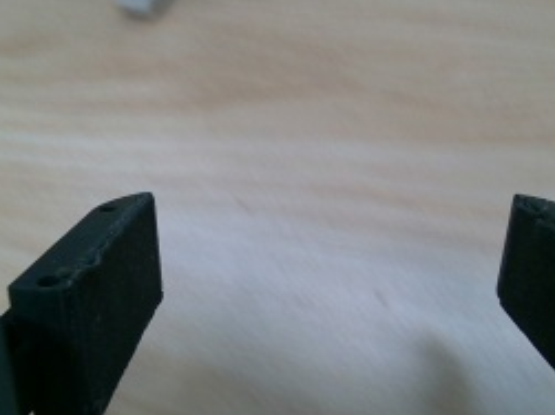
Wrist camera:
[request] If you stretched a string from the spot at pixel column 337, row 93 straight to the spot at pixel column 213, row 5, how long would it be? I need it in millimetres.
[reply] Best guess: 72 millimetres.
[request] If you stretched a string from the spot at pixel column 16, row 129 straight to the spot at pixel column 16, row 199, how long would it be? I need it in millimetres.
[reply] Best guess: 31 millimetres.
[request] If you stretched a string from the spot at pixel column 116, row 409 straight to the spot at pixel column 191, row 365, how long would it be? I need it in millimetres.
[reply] Best guess: 20 millimetres.
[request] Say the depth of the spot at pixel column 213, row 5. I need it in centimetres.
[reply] That's 20.1 centimetres.
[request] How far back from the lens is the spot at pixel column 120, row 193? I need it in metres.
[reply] I'd estimate 0.149 metres.
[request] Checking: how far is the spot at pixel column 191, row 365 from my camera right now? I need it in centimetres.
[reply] The spot at pixel column 191, row 365 sits about 11.9 centimetres away.
